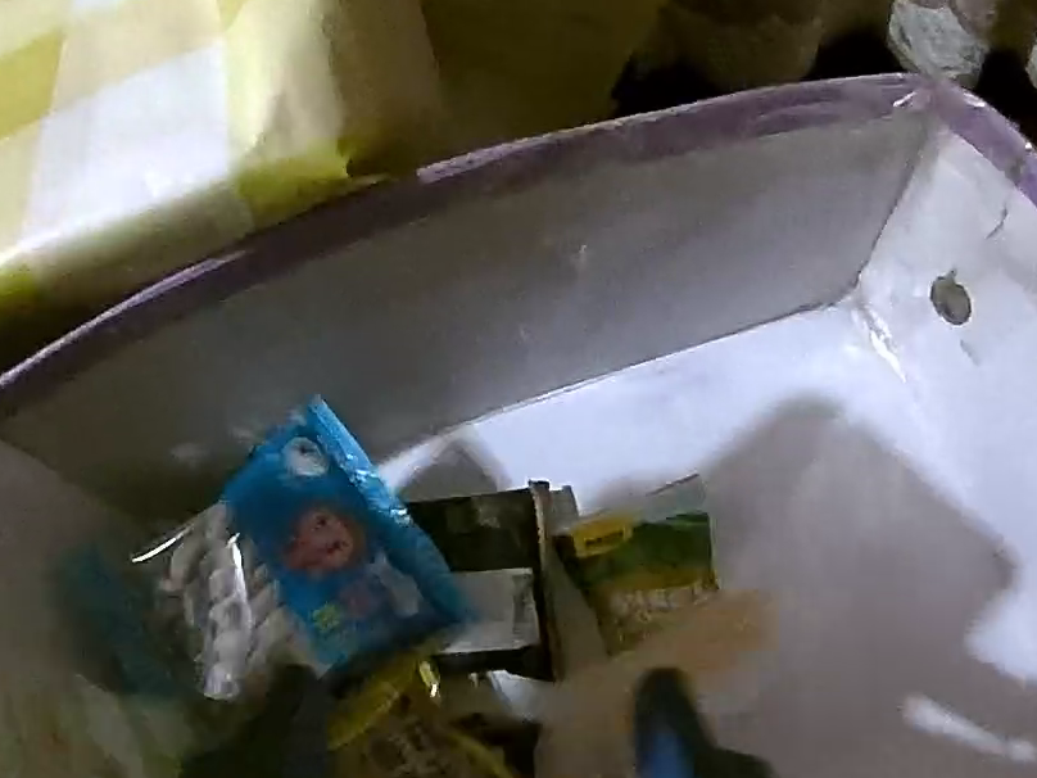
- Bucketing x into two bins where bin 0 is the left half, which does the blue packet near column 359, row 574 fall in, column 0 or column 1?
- column 0
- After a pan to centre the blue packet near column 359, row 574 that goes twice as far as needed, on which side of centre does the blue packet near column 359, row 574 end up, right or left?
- right
